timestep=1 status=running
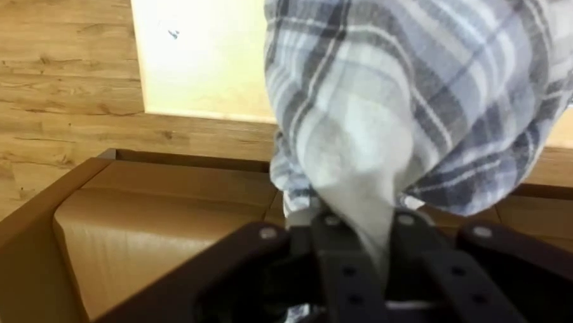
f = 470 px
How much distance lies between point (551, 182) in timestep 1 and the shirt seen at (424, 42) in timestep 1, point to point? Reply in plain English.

Best guess: 56.3 inches.

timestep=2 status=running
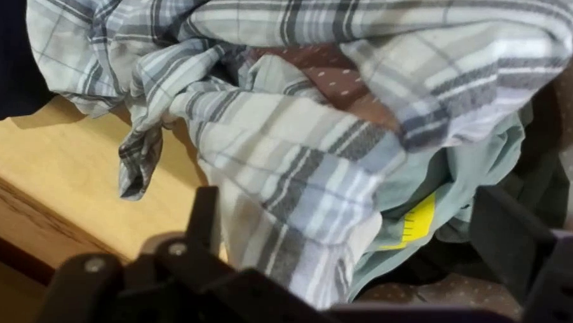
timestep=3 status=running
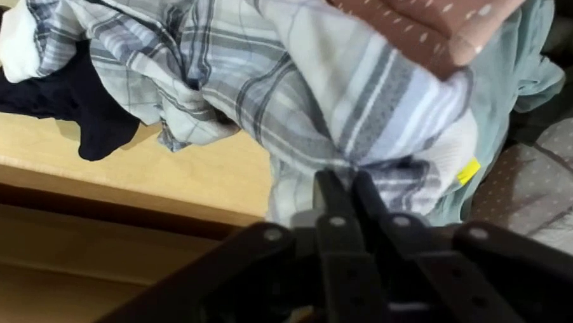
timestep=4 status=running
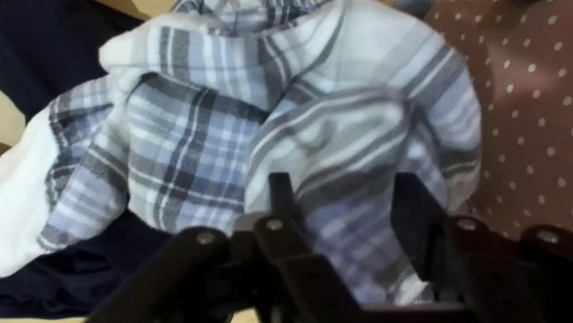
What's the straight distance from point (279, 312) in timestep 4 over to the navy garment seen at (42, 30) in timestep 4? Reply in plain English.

approx 9.7 inches

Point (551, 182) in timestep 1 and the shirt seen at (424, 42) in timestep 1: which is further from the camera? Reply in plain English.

Point (551, 182) in timestep 1 sits farther back.

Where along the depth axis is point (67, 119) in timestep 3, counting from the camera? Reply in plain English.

Approximately 23.5 inches.

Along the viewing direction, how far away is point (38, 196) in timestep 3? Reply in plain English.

It's about 44.9 inches away.

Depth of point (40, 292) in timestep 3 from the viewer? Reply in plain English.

32.9 inches, roughly.

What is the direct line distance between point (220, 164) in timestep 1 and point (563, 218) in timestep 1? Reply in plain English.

That's roughly 38.6 inches.

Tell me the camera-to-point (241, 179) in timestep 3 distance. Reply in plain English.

The camera is 28.1 inches from point (241, 179) in timestep 3.

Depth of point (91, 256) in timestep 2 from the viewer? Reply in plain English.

Maybe 4.2 inches.

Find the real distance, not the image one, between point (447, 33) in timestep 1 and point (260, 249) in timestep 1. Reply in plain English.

It's about 3.5 inches.

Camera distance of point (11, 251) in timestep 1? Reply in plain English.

Estimated at 44.2 inches.

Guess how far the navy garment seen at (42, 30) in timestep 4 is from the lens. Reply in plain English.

It's roughly 10.6 inches from the lens.

